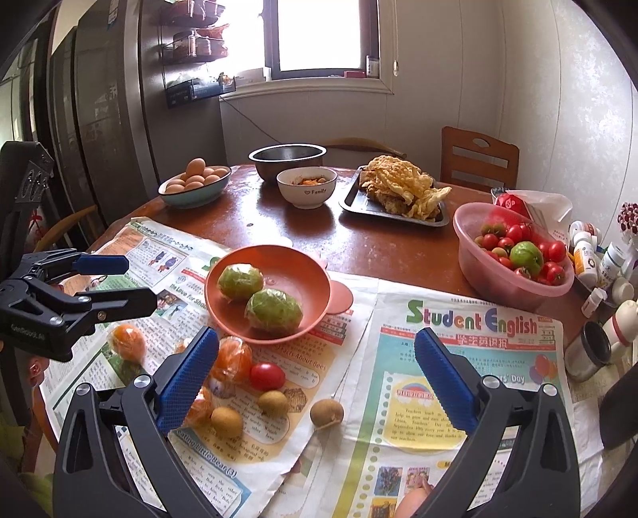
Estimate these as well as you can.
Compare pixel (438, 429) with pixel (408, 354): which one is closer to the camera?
Pixel (438, 429).
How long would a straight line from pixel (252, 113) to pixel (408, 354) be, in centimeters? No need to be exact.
Approximately 133 cm.
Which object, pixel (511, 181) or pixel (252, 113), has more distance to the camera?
Pixel (252, 113).
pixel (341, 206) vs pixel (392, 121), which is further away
Pixel (392, 121).
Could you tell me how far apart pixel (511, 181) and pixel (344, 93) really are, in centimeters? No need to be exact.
Approximately 92 cm.
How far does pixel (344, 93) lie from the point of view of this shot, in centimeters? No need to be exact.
Approximately 99 cm.
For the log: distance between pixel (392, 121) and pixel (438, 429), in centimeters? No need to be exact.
Approximately 126 cm.
